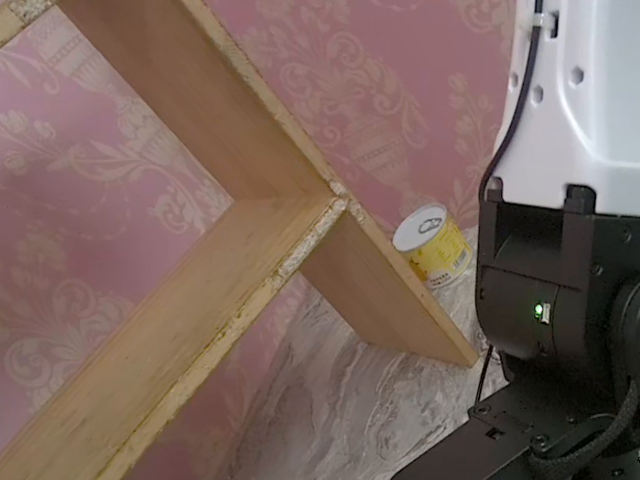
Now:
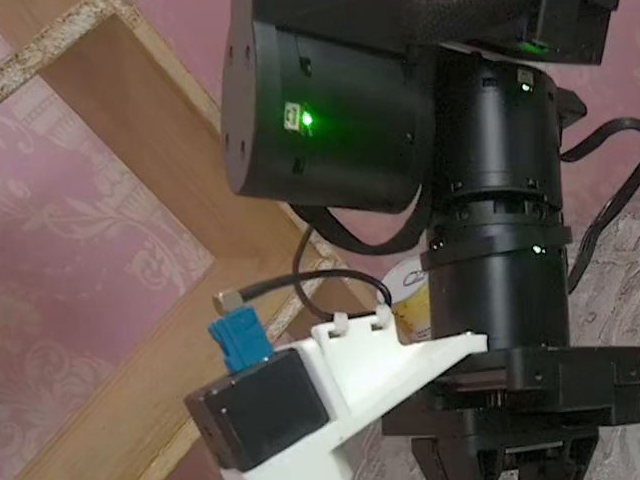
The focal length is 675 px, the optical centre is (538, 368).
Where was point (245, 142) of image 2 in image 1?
moved
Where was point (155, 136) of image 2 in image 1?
[174, 72]
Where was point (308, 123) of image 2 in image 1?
moved
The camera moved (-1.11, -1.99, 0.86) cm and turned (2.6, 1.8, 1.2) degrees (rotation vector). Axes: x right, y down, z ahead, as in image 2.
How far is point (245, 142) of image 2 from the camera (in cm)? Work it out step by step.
In image 1: it moved, so can't triangulate
Depth ≈ 21.7 cm
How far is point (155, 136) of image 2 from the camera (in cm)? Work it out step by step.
In image 1: (174, 72)
Lens distortion: small, but non-square pixels can throw off triangulation
Depth ≈ 53.1 cm
